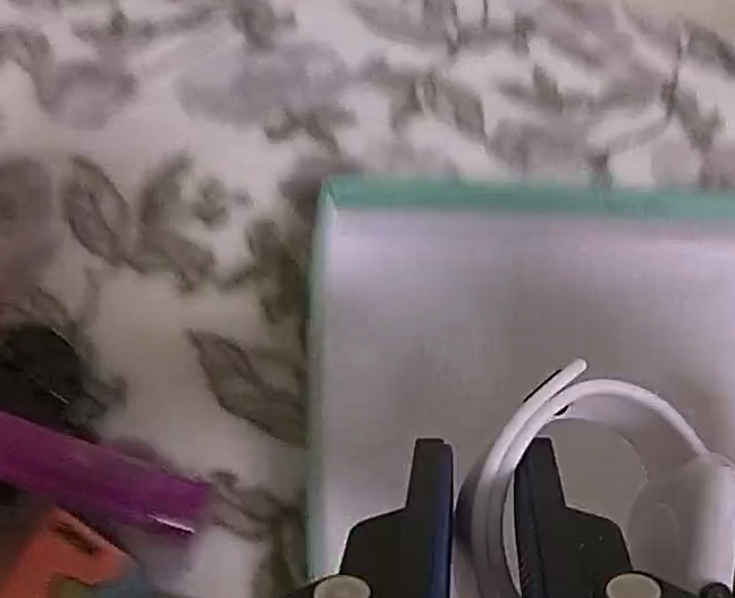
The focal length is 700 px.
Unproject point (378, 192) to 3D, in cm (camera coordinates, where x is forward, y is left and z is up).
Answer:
(23.4, -0.3, 3.6)

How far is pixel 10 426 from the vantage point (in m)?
0.183

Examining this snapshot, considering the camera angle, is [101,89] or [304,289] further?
[101,89]

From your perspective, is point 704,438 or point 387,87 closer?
point 704,438

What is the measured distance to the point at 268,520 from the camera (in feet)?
0.672

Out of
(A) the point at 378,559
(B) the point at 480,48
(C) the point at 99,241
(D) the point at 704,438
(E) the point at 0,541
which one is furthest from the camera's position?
(B) the point at 480,48

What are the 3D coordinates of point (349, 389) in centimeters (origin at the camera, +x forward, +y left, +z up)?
(22.4, 0.6, -2.9)

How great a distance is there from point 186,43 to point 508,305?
0.196m

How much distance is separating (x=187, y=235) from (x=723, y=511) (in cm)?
20.7

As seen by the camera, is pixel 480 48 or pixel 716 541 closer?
pixel 716 541

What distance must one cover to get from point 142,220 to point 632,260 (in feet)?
0.618

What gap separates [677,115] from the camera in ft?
0.989

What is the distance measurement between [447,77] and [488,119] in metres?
0.031

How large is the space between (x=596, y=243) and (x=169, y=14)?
0.233 metres

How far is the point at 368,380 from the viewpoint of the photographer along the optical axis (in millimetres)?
225

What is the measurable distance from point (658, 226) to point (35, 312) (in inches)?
9.28

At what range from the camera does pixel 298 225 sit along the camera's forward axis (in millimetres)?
259

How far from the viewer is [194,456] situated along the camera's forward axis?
0.214 metres

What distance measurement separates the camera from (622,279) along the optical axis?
249 millimetres

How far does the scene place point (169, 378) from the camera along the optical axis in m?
0.227

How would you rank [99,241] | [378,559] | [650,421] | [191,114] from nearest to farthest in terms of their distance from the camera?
[378,559] → [650,421] → [99,241] → [191,114]

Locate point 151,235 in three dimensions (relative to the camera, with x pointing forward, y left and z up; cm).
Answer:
(25.5, 8.2, 2.3)

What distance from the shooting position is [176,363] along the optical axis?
9.03 inches
